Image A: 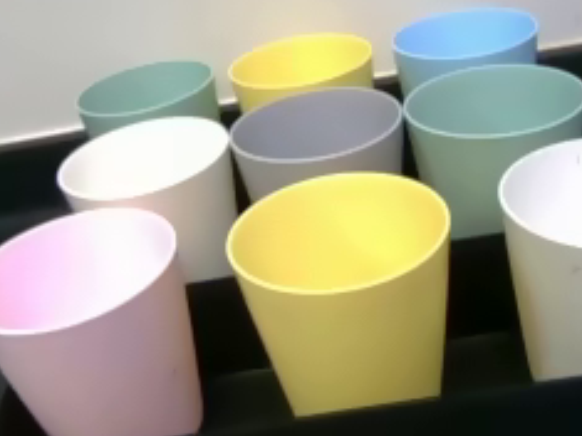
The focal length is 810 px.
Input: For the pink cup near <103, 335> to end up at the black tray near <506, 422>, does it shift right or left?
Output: right
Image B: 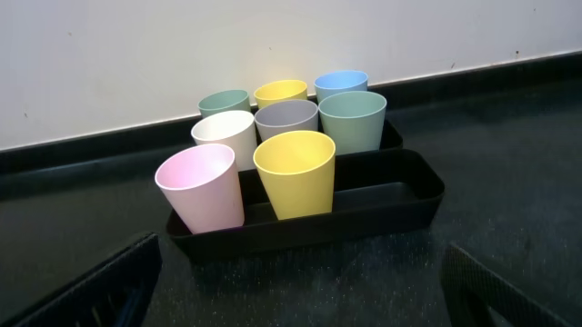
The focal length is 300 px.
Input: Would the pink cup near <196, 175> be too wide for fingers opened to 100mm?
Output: No
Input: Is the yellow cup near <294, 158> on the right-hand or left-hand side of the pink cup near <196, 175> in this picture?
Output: right
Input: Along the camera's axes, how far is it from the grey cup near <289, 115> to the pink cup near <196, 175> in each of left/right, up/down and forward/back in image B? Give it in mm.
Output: left: 101, down: 78, back: 74
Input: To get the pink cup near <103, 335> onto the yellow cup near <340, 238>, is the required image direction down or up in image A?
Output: up
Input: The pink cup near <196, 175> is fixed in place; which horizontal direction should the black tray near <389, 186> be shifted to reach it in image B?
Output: left
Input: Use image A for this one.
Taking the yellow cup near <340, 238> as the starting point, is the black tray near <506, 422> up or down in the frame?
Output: down
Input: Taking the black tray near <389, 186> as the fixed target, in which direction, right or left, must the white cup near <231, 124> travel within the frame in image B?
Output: right
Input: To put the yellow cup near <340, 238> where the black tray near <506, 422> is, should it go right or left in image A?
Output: right
